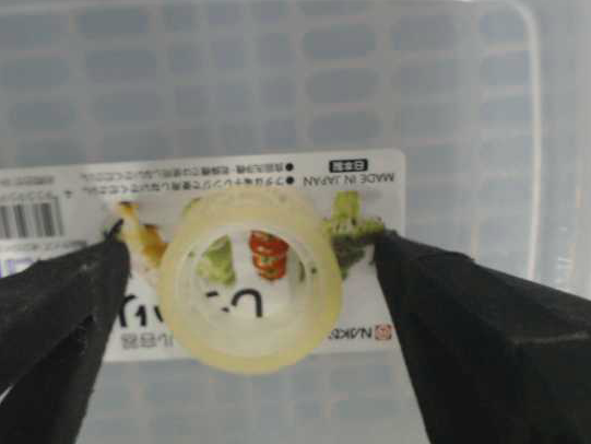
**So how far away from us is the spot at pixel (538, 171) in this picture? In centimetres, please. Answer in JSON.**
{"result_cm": 16.9}

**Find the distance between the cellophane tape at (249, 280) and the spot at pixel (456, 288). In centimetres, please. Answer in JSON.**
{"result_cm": 6.8}

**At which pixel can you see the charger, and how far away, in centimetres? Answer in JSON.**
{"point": null, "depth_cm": null}

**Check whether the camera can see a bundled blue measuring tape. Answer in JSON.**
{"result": false}

